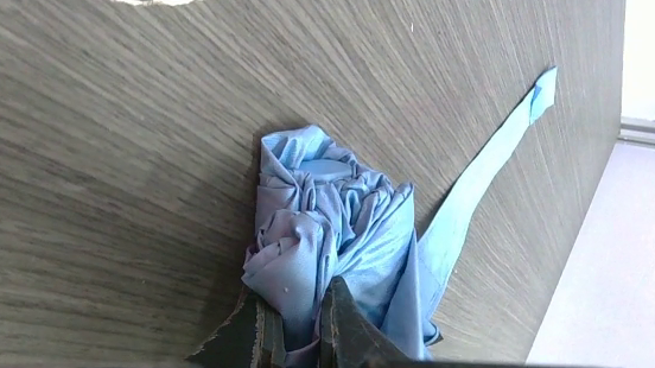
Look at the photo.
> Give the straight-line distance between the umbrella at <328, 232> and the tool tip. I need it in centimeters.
2.8
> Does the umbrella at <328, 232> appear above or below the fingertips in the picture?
above
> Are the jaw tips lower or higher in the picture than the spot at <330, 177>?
lower
